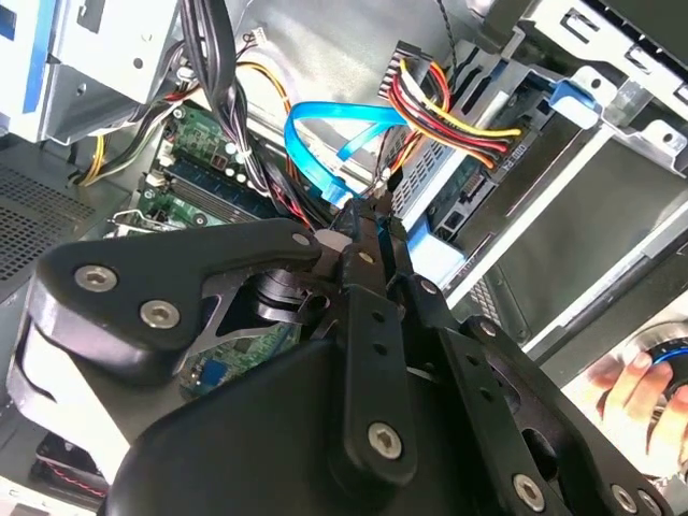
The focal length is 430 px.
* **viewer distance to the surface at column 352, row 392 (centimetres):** 7
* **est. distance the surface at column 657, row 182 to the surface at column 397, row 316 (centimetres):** 17
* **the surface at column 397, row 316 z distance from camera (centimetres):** 10
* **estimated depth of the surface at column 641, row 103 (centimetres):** 16
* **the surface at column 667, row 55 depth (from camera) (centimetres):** 13
